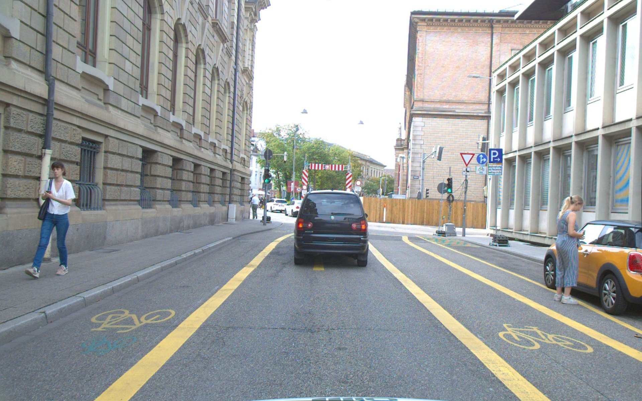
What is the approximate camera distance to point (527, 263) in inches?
614

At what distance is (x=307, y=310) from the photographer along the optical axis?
7483 mm

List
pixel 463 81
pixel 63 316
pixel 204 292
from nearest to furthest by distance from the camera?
pixel 63 316
pixel 204 292
pixel 463 81

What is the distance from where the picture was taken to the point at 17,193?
31.1 feet

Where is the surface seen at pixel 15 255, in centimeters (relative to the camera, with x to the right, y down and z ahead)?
(-540, 96, 939)

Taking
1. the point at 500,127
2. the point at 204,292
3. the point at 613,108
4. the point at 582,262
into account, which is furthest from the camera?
the point at 500,127

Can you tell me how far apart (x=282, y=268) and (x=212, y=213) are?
15040 mm

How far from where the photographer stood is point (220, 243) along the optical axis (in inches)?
698

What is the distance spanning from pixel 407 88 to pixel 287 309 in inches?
2880

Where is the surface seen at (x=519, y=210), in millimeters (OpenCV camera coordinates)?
(9049, 580, 25352)

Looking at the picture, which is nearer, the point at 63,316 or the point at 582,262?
the point at 63,316

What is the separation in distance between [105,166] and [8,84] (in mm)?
4750

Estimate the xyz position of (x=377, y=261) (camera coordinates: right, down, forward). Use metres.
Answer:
(1.34, 1.59, 14.09)

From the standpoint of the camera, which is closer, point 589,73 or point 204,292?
point 204,292

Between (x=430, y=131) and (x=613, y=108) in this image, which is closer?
(x=613, y=108)

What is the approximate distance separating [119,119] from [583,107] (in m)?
16.0

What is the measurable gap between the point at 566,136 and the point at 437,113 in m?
28.6

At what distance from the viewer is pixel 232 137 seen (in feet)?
105

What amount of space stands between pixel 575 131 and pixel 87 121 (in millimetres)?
16433

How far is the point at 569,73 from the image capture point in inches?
847

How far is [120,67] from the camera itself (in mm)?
14259

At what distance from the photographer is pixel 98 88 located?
13188 millimetres

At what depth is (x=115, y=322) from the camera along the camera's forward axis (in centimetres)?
660
